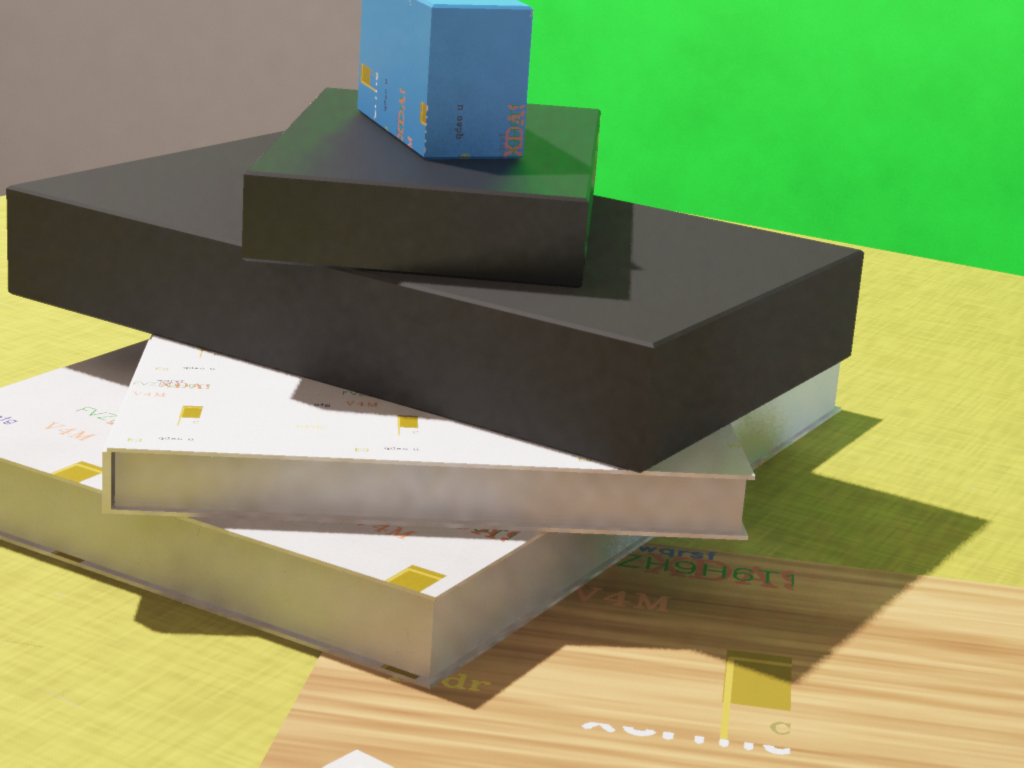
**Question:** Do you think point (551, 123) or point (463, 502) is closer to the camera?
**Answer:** point (463, 502)

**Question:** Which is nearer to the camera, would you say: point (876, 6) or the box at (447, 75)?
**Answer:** the box at (447, 75)

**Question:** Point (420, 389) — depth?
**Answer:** 46.0cm

